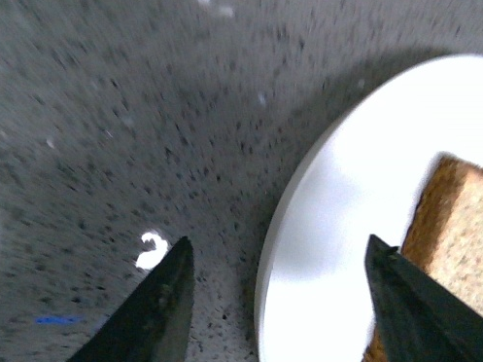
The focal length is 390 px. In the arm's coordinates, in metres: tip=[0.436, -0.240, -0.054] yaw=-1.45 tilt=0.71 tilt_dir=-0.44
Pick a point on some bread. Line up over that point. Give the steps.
Bread: pixel (478, 231)
Going straight down, the gripper lands at: (218, 235)
Gap right in the picture ≈ 0.100 m
Gap up in the picture ≈ 0.003 m
Picture right, in the arm's axes = (cos(yaw), sin(yaw)) = (cos(-1.45), sin(-1.45)) = (0.121, -0.993)
Picture up, in the arm's axes = (-sin(yaw), cos(yaw)) = (0.993, 0.121)
Move = gap right * picture right + gap up * picture up = 0.100 * (0.121, -0.993) + 0.003 * (0.993, 0.121) = (0.015, -0.099) m
New position = tip + move = (0.436, -0.240) + (0.015, -0.099) = (0.451, -0.339) m
Distance to move = sqrt(0.015^2 + (-0.099)^2) = 0.100 m
Lined up before moving (within 0.02 m)? 0.100 >= 0.02, so no
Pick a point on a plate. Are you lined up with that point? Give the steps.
Plate: pixel (472, 107)
Going straight down, the gripper lands at: (218, 235)
Gap right in the picture ≈ 0.115 m
Gap up in the picture ≈ 0.057 m
Picture right, in the arm's axes = (cos(yaw), sin(yaw)) = (cos(-1.45), sin(-1.45)) = (0.121, -0.993)
Picture up, in the arm's axes = (-sin(yaw), cos(yaw)) = (0.993, 0.121)
Move = gap right * picture right + gap up * picture up = 0.115 * (0.121, -0.993) + 0.057 * (0.993, 0.121) = (0.071, -0.107) m
New position = tip + move = (0.436, -0.240) + (0.071, -0.107) = (0.507, -0.347) m
Distance to move = sqrt(0.071^2 + (-0.107)^2) = 0.128 m
Lined up (within 0.02 m)? 0.128 >= 0.02, so no
